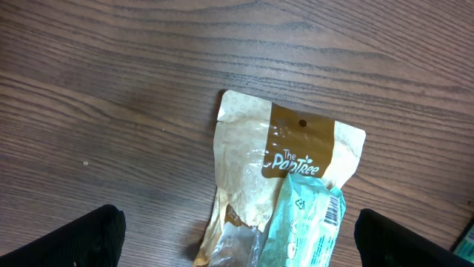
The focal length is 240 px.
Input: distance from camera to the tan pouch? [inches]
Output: 7.9
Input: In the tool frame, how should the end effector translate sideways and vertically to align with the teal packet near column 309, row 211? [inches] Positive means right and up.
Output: (2.4, -2.9)
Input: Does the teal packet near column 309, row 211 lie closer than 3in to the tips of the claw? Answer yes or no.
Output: no
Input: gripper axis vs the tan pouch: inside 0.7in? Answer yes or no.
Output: no
